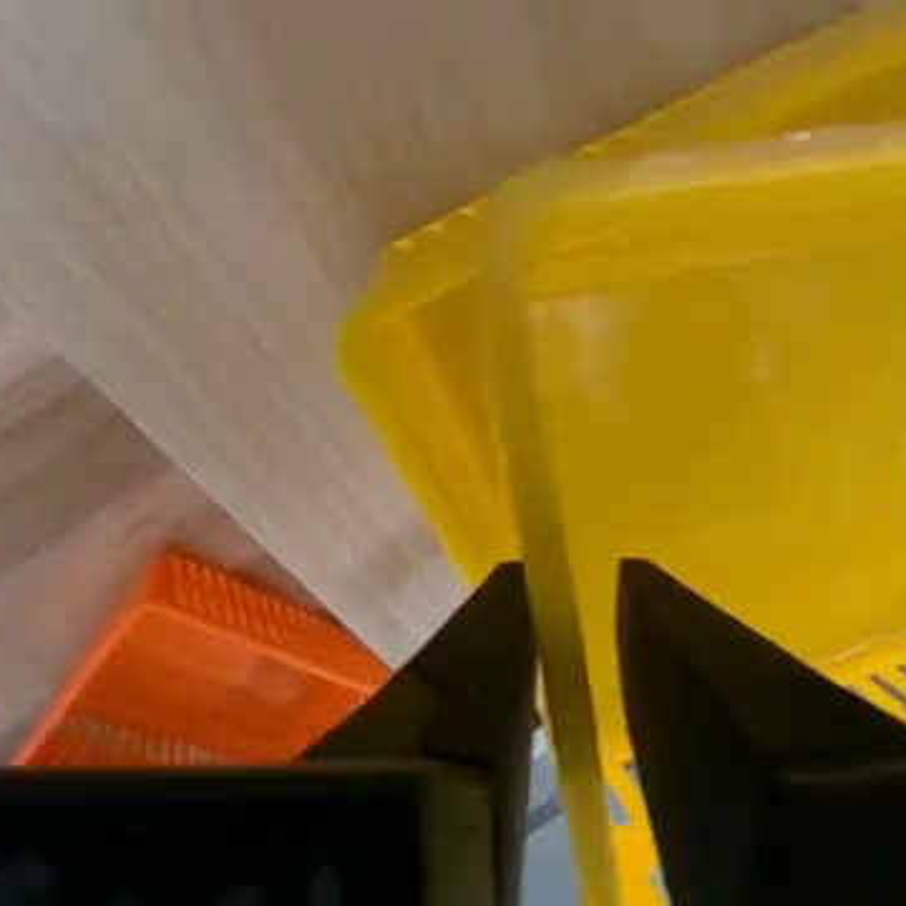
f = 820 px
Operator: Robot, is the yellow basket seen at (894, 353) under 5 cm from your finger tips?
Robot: No.
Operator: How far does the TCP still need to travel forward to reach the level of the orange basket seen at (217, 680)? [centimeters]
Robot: 23.1 cm or so.
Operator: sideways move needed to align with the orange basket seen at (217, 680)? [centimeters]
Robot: My estimate is 14.6 cm to the left.
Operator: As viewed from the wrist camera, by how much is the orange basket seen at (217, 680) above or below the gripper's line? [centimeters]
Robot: Shift 18.2 cm down to line up.
